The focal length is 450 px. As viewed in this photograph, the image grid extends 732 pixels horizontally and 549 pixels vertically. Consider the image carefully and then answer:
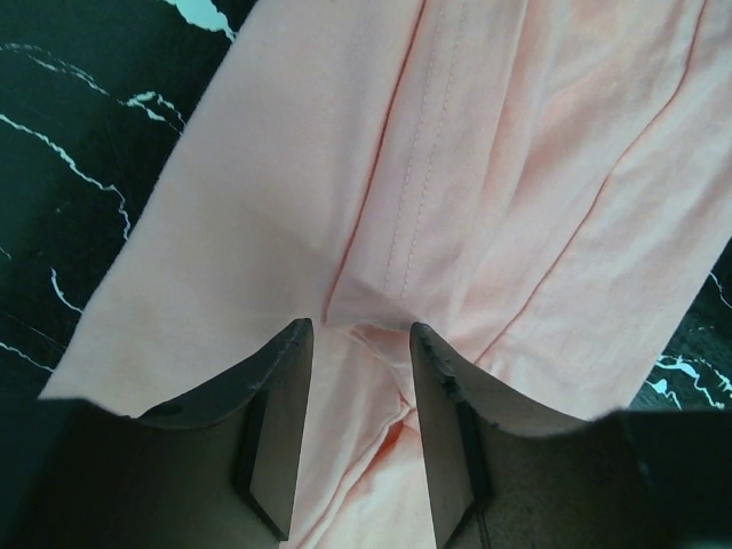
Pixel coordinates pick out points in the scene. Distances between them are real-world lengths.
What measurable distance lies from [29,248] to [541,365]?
20.2 cm

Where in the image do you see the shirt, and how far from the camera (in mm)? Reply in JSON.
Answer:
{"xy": [459, 172], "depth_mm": 143}

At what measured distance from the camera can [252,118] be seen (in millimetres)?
144

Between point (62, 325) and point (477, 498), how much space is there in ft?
0.512

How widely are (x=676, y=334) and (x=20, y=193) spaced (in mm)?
275

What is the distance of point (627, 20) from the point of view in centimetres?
16.4

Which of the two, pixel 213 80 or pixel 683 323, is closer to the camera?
pixel 213 80

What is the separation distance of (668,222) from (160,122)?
0.207 meters

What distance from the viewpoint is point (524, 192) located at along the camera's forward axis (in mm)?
170

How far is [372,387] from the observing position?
168 mm

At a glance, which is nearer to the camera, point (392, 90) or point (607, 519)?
point (607, 519)

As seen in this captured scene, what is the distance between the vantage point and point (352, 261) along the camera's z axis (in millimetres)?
153

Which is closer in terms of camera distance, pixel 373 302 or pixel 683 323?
pixel 373 302

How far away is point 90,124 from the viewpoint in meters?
0.149

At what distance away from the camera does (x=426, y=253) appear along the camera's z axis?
14.9 centimetres

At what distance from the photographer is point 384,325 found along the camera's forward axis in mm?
156

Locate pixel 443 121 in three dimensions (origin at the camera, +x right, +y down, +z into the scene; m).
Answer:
(0.024, -0.050, 0.141)

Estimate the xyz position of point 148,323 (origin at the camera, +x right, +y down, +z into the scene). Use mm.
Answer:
(-77, 16, 156)
